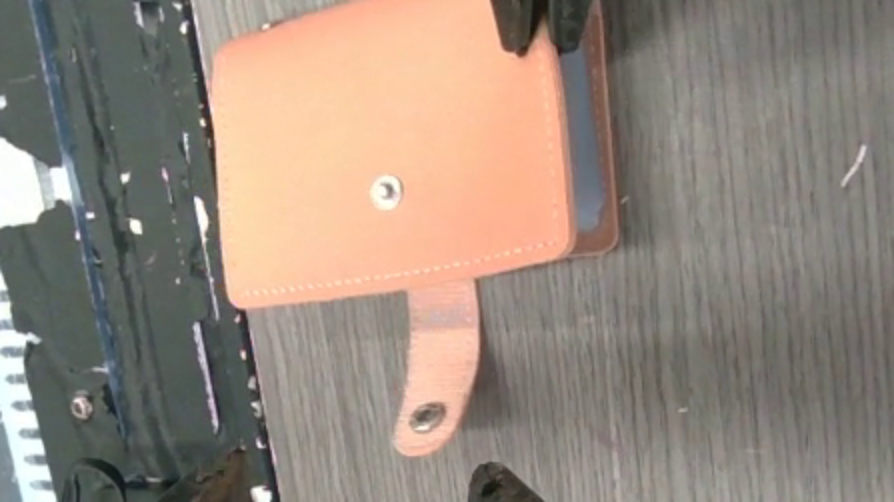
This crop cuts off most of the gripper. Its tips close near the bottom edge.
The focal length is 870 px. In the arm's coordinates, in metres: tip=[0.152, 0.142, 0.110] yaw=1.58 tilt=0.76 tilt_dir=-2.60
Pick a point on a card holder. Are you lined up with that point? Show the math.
Card holder: pixel (415, 145)
Spot straight below the gripper: (525, 358)
Offset right in the picture ≈ -0.018 m
Offset up in the picture ≈ 0.057 m
Picture right, in the arm's axes = (cos(yaw), sin(yaw)) = (cos(1.58), sin(1.58)) = (-0.009, 1.000)
Picture up, in the arm's axes = (-sin(yaw), cos(yaw)) = (-1.000, -0.009)
Move = offset right · picture right + offset up · picture up = -0.018 · (-0.009, 1.000) + 0.057 · (-1.000, -0.009) = (-0.057, -0.019) m
Goal = tip + move = (0.152, 0.142) + (-0.057, -0.019) = (0.095, 0.123) m
Length of the move = √((-0.057)² + (-0.019)²) = 0.060 m
Lined up (within 0.02 m)? 0.060 ≥ 0.02, so no
